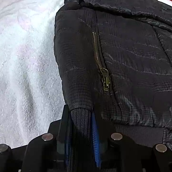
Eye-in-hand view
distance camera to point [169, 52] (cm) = 29.8
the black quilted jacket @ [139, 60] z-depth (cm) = 26.0
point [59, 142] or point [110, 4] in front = point [59, 142]
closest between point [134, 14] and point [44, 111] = point [44, 111]
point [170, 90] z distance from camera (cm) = 23.1
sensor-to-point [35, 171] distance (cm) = 5.4
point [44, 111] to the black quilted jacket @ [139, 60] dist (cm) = 19.0
